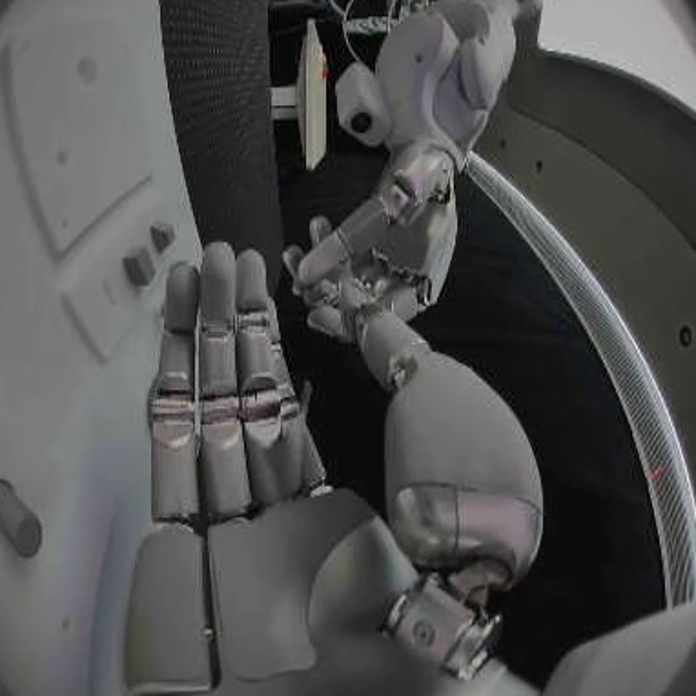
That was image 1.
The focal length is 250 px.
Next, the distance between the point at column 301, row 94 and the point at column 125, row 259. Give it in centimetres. 117.5cm
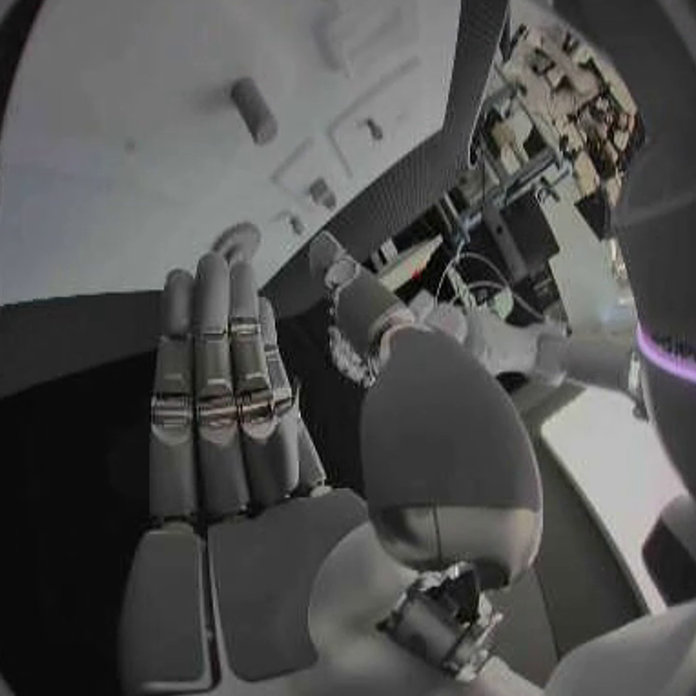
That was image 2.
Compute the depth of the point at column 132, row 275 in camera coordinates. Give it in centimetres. 17.4cm
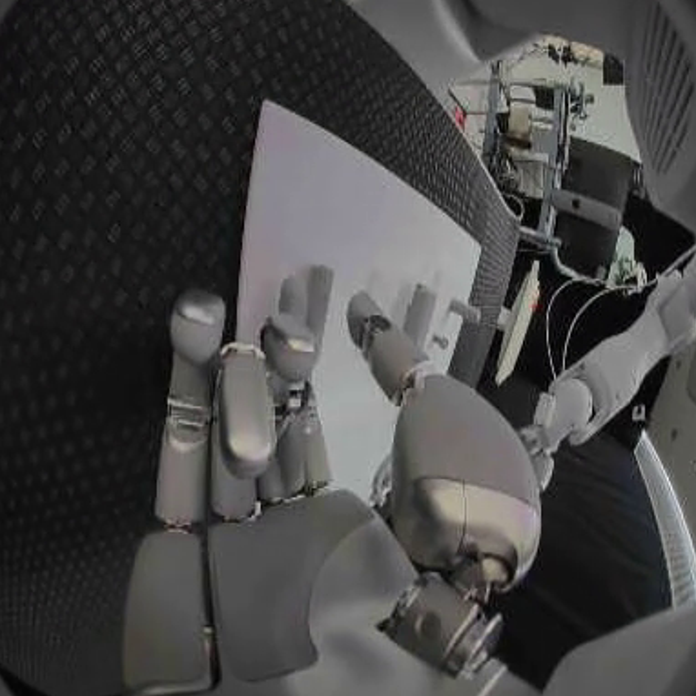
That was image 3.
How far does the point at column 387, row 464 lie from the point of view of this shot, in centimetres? 35.0cm
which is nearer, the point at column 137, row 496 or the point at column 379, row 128 the point at column 137, row 496
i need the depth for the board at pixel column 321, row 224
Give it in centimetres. 14.7cm
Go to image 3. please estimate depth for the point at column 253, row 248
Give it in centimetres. 12.1cm
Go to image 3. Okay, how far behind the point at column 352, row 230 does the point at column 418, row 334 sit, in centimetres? 5.6cm
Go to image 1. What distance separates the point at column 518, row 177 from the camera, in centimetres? 172.9cm
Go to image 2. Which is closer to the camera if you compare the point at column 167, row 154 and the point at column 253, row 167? the point at column 167, row 154
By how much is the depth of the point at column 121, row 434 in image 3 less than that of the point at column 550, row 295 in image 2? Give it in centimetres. 229.4cm
